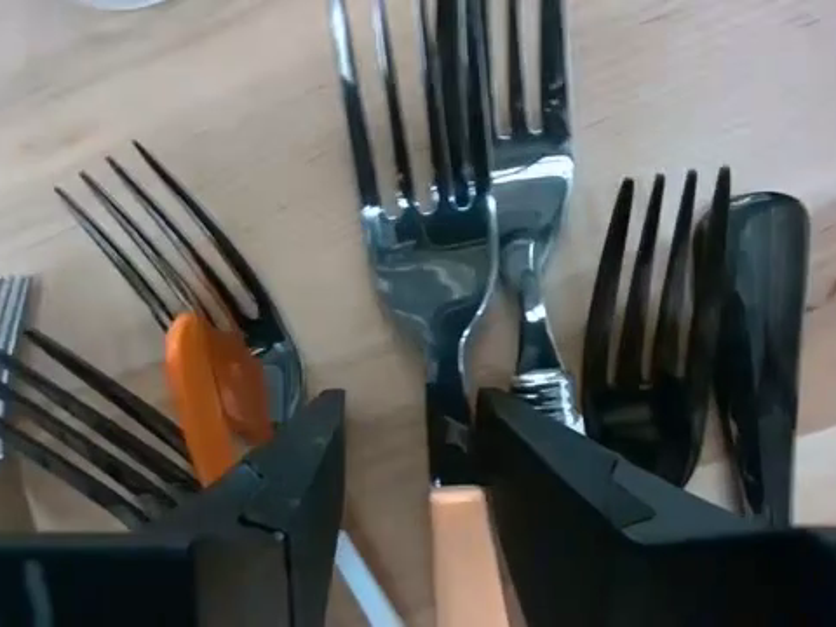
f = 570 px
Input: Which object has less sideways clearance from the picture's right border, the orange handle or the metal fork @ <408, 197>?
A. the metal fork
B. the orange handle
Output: A
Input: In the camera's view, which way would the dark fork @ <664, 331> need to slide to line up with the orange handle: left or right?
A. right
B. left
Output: B
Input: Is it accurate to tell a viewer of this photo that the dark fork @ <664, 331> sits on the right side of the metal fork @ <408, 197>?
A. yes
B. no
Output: A
